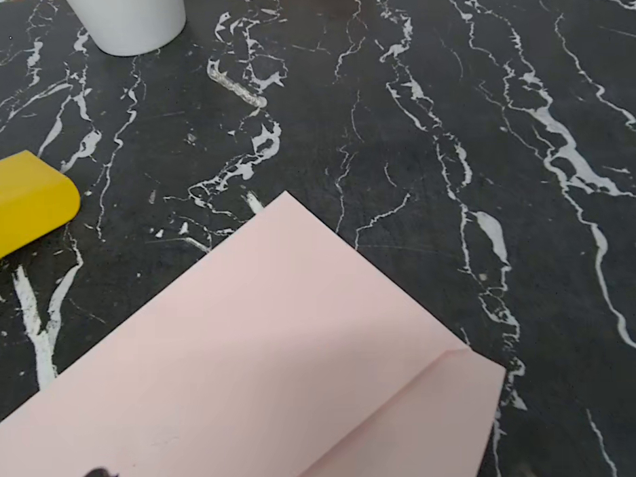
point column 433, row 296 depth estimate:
19 centimeters
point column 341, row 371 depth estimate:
18 centimeters
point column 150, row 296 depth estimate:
20 centimeters
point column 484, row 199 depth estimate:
22 centimeters
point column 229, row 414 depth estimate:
17 centimeters
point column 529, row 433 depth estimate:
16 centimeters
